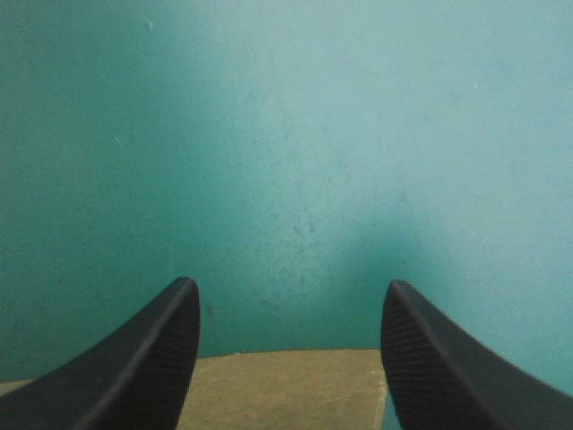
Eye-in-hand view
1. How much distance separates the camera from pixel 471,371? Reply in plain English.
3.0 inches from the camera.
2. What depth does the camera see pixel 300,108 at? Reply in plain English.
About 11.8 inches.
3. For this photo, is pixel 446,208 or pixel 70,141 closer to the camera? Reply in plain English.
Pixel 446,208 is the nearer one.
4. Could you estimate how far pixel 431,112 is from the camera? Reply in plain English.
That's 11.0 inches.
